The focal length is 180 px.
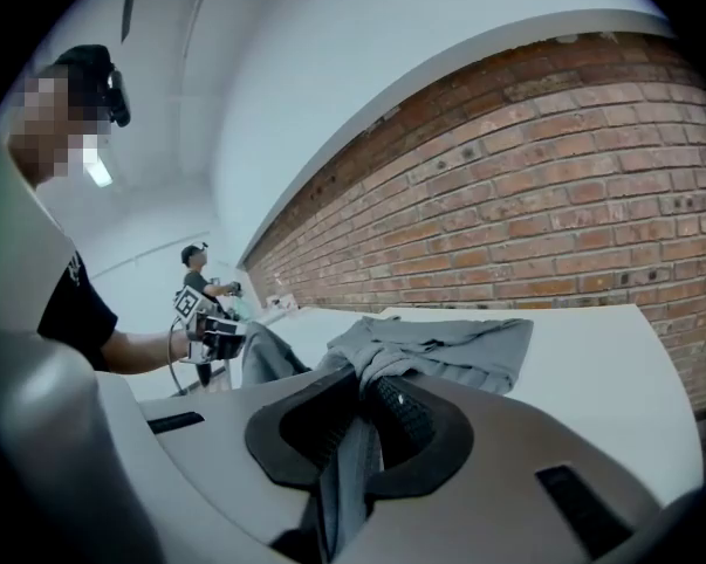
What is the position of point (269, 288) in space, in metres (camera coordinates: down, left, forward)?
(0.076, 0.981, 1.998)

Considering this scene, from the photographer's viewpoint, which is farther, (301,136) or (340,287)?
(340,287)

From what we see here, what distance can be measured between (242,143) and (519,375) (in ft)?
5.770

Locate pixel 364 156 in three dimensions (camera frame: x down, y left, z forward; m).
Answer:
(-0.477, -0.039, 0.586)

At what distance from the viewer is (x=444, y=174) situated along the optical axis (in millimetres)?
434

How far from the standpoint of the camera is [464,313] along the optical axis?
0.464m

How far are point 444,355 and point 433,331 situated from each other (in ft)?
0.276

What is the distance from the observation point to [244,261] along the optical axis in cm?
253.1

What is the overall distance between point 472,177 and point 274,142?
89.7 cm

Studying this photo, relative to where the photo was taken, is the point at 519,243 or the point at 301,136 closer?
the point at 519,243

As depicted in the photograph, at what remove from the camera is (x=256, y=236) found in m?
1.483

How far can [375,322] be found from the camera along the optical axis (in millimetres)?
585

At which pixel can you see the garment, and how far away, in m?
(449, 339), 0.353 m

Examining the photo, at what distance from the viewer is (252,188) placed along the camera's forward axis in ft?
3.534

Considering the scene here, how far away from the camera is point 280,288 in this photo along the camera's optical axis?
3.662 ft

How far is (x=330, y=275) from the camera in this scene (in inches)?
39.82

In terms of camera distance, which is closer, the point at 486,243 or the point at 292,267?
the point at 486,243

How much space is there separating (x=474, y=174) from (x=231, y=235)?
2.526 meters
